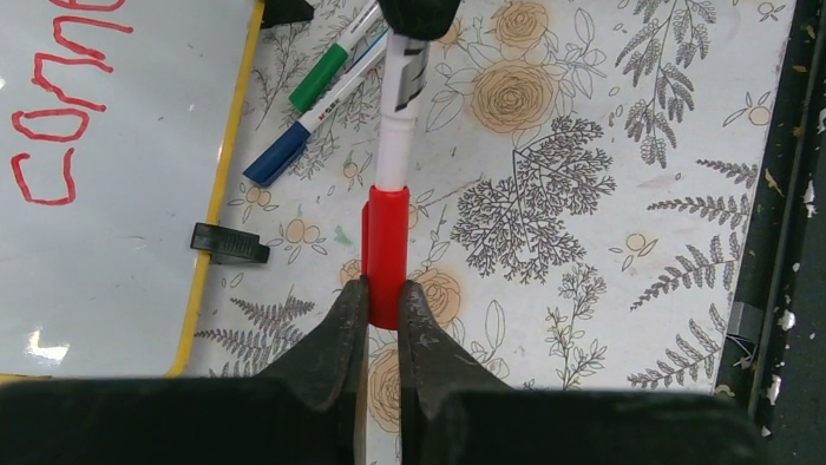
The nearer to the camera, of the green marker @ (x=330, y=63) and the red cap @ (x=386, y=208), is the red cap.
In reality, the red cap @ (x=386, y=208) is 13 millimeters wide.
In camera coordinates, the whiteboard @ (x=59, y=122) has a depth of 232 millimeters.
